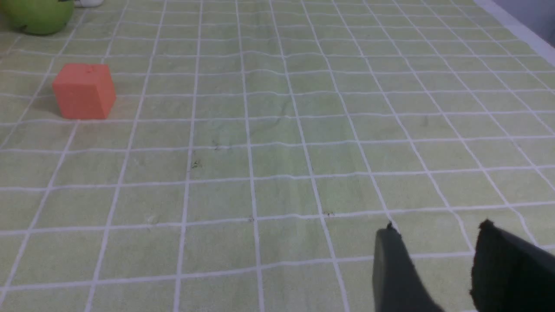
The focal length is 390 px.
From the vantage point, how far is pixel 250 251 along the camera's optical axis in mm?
255

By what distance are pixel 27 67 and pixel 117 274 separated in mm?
300

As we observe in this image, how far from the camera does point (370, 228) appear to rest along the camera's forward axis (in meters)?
0.27

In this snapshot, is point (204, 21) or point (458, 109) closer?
point (458, 109)

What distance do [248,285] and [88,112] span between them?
0.22 m

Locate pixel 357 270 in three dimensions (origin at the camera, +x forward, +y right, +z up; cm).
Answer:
(24.6, 4.5, -6.7)

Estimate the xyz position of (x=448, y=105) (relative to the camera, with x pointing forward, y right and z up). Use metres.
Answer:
(0.396, 0.163, 0.057)

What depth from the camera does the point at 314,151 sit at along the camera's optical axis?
1.091 feet

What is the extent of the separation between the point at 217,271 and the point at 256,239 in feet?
0.11

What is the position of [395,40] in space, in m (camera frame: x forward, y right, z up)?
(0.500, 0.139, 0.155)

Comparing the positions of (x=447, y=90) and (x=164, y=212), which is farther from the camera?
(x=447, y=90)

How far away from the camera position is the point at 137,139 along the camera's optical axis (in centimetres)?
33.9

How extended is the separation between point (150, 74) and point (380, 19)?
1.055 ft

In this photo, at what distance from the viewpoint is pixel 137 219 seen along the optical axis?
27.3 centimetres

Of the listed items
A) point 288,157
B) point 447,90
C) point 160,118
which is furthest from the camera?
point 447,90

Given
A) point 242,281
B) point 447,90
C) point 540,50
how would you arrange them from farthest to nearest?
point 540,50 → point 447,90 → point 242,281

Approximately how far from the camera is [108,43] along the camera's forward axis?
18.51 inches

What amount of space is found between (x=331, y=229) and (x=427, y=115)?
0.18 metres

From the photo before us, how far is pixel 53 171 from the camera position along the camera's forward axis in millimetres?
305

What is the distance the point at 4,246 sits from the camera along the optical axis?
252 mm

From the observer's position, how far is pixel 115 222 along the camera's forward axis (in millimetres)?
270

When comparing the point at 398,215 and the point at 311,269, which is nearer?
the point at 311,269

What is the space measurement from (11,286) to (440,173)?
12.06 inches
